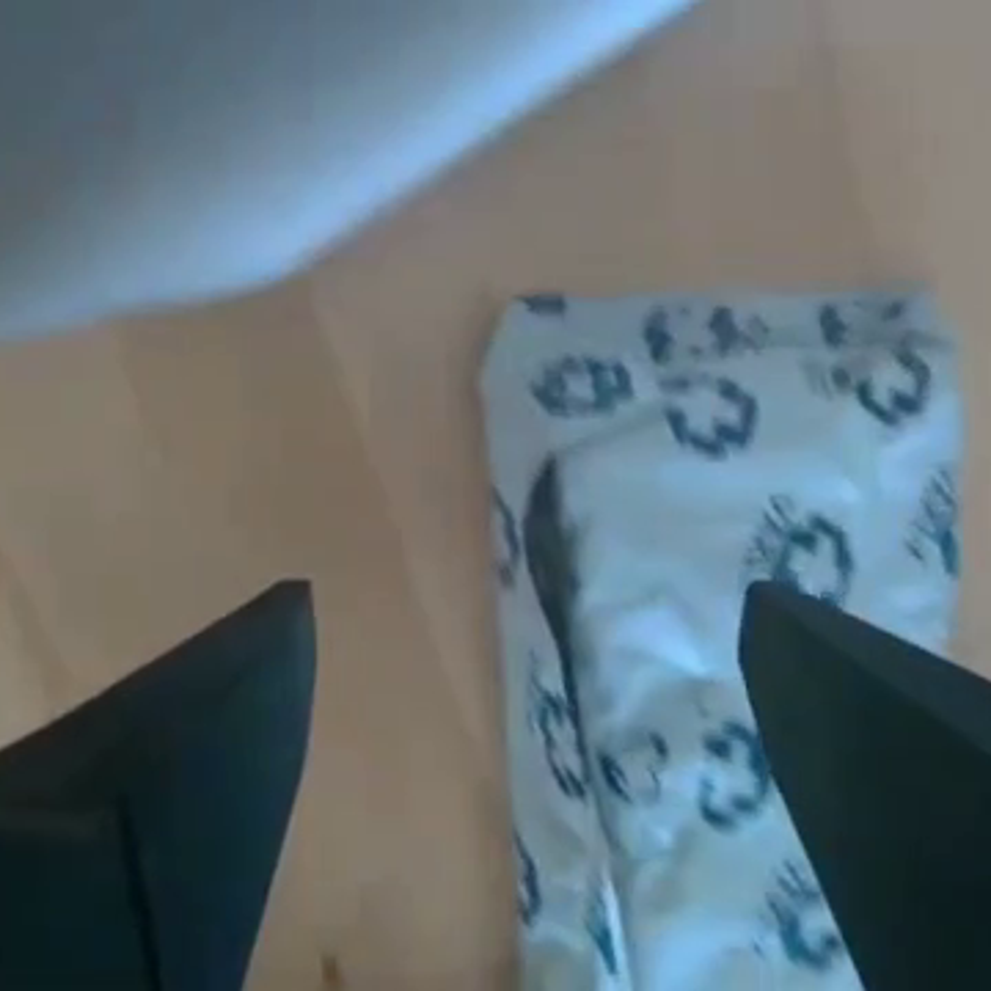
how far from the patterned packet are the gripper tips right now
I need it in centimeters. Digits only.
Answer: 9.5
